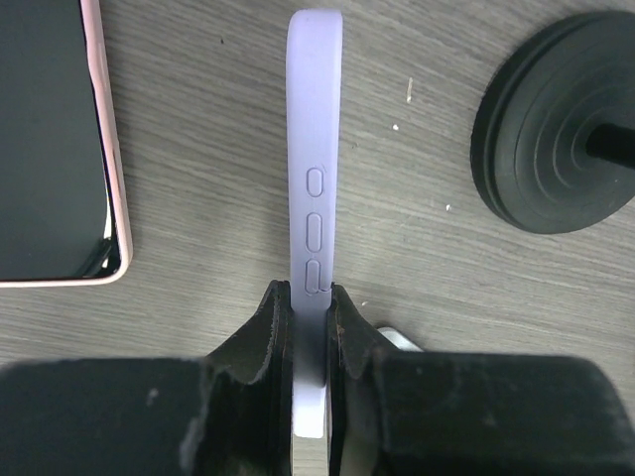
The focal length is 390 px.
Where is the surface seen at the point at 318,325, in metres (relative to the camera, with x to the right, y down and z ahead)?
(0.000, 0.025, 0.114)

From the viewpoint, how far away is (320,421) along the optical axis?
5.13 inches

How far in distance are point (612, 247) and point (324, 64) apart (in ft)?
0.842

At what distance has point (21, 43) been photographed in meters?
0.136

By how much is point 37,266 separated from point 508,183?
0.226m

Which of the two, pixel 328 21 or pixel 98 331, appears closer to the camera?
pixel 328 21

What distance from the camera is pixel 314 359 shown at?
0.389 ft

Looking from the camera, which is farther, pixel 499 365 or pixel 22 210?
pixel 22 210

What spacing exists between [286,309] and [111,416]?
8.0 centimetres

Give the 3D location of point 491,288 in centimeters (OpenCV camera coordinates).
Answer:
(10.9, 3.0, 24.4)

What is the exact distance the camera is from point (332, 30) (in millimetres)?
81

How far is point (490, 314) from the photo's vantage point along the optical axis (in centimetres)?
25.4

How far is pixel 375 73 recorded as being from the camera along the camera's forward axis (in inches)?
6.90

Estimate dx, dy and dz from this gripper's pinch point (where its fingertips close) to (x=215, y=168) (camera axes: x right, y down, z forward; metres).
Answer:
(-0.044, -0.051, 0.030)

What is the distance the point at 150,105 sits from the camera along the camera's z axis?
16.2 centimetres

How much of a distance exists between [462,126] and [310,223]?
0.431 feet

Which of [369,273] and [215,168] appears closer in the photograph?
[215,168]

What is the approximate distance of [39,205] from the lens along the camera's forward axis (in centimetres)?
16.1

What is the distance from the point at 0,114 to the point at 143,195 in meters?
0.058

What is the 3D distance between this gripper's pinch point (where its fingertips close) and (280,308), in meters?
0.040

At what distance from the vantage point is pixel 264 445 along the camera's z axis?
0.200ft

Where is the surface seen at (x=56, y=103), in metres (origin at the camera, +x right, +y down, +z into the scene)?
(-0.100, -0.052, 0.146)

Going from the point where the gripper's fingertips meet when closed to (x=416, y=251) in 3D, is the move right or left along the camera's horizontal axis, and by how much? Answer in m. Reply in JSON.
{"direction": "right", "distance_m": 0.059}

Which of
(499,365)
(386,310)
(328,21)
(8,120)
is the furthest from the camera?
(386,310)

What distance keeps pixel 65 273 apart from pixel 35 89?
3.09 inches

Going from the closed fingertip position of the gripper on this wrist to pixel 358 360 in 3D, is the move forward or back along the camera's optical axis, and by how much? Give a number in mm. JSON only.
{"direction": "back", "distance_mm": 75}

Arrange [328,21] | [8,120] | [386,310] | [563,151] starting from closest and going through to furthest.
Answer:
1. [328,21]
2. [8,120]
3. [563,151]
4. [386,310]
